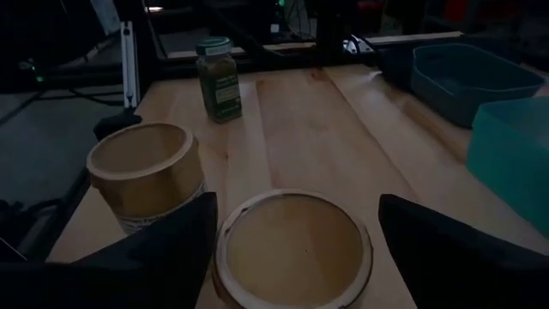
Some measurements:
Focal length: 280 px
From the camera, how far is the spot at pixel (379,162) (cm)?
I'd say 31.4 cm.
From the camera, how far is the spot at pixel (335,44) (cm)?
I'd say 54.8 cm.
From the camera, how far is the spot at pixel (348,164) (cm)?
I'd say 31.4 cm.
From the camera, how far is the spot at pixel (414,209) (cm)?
I'd say 8.9 cm.
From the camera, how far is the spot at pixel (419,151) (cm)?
I'd say 32.7 cm.
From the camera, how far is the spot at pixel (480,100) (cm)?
I'd say 32.8 cm.
